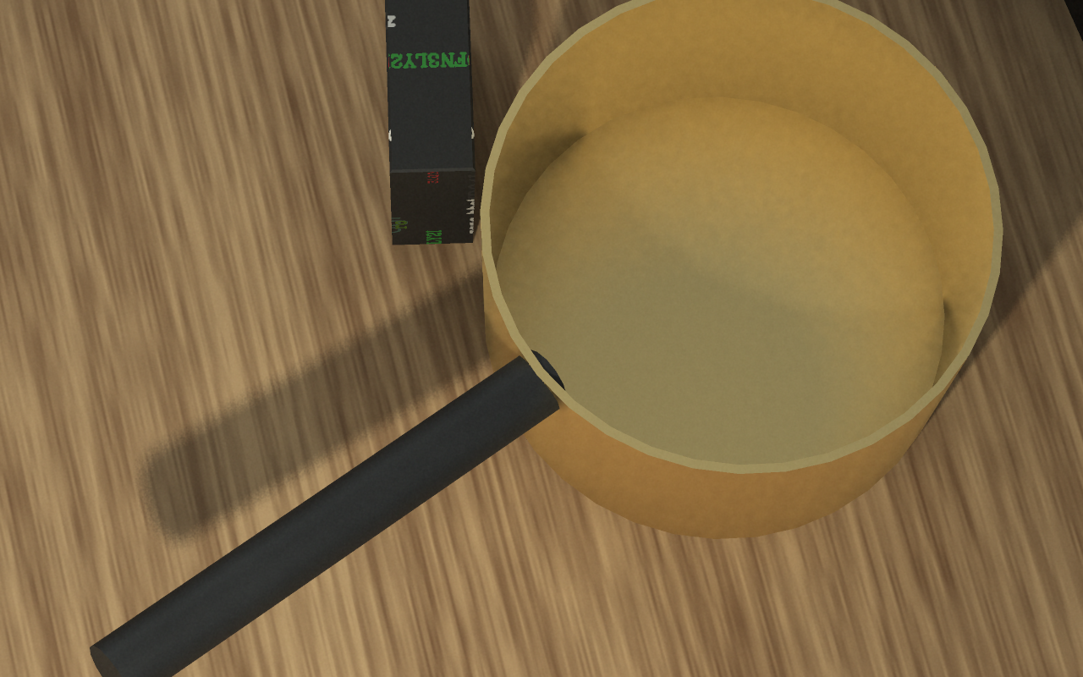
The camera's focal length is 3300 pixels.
Distance of the spot at (281,222) relative to the box near (430,121) (cm)? Tell me briefly.
Answer:
Roughly 9.2 cm in a straight line.
what depth is the spot at (948,614) at
Measure in cm. Answer in a sentence.
Answer:
I'd say 113.1 cm.
I want to know how far the box near (430,121) is from the camera. Measure in cm. Answer in a sentence.
Answer:
It's about 109.9 cm away.
Next, the distance between the spot at (948,614) and the pot near (680,294). Measure in cm. Tell me briefly.
Answer:
Looks like 14.5 cm.
Tell me the distance between the camera and the pot near (680,294). Measure in cm. Tell me briefly.
Answer:
Estimated at 115.8 cm.
Where along the depth axis is the spot at (647,347), counting from the camera (cm)? Answer in a sentence.
Answer:
Its depth is about 115.2 cm.
What's the depth to the spot at (281,222) (cm)? Tell me briefly.
Answer:
116.6 cm from the camera.
Judging from the image, how far is the spot at (647,347) from the spot at (683,477) (cm)? Tell me briefly.
Answer:
Somewhere around 10.2 cm.
